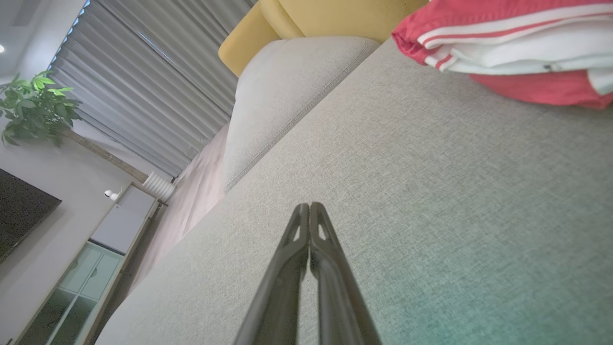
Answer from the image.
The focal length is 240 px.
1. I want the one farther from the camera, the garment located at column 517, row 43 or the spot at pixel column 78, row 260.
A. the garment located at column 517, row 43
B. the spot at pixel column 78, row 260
B.
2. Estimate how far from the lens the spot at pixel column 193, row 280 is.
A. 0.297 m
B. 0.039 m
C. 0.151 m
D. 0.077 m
A.
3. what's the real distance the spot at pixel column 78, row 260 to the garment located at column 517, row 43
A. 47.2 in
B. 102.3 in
B.
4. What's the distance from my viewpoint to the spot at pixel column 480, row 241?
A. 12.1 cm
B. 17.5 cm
A.
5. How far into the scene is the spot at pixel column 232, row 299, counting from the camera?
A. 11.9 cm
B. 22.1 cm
B.
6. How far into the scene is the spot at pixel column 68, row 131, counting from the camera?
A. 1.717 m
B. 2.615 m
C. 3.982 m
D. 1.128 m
B.
